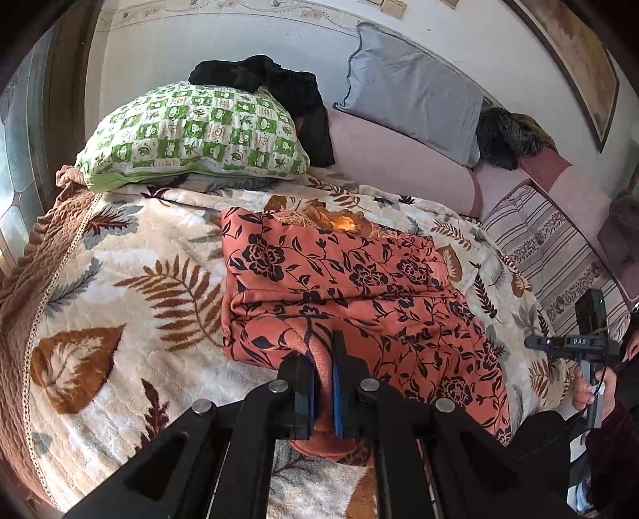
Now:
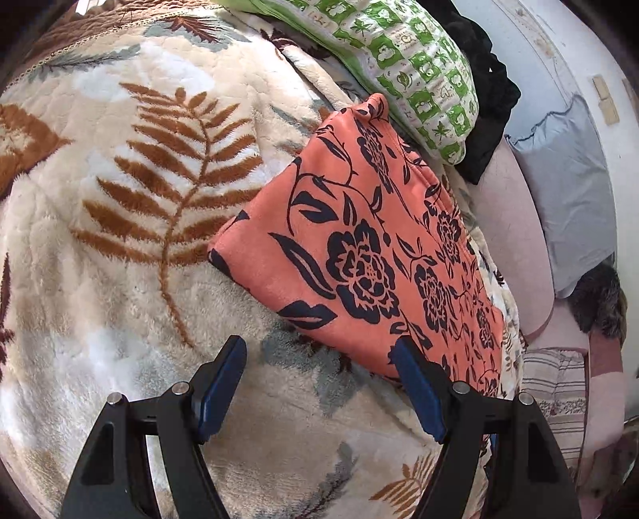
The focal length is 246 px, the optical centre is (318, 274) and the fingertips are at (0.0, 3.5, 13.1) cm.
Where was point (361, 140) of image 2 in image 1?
[248, 216]
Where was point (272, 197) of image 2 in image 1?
[227, 284]
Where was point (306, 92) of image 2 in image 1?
[196, 216]
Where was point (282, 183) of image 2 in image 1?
[227, 276]
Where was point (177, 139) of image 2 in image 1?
[170, 291]
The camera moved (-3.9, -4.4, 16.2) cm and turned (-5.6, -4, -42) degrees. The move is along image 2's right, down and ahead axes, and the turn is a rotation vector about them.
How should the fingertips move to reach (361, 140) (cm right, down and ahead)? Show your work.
Match in image 1: (248, 216)
Lens distortion: too large to triangulate
Estimated depth: about 19.8 cm
Right of the camera: about 3.9 cm
Down from the camera: about -12.3 cm
From the fingertips = (right, down, depth) - fingertips = (3.9, -12.3, 19.8) - (0.0, 3.5, 13.1) = (3.9, -15.8, 6.7) cm
Between the fingers? no
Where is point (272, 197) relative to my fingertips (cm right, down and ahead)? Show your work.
Match in image 1: (227, 284)
Lens distortion: small
Without the rotation = (227, 284) rotated by (5.6, 4, 42) degrees = (268, 205)
Parallax in y = 205 - 197 = 8 px, too small to triangulate
Estimated depth: about 12.8 cm
Right of the camera: about -2.5 cm
Down from the camera: about -4.2 cm
From the fingertips = (right, down, depth) - fingertips = (-2.5, -4.2, 12.8) - (0.0, 3.5, 13.1) = (-2.5, -7.7, -0.3) cm
Between the fingers? no
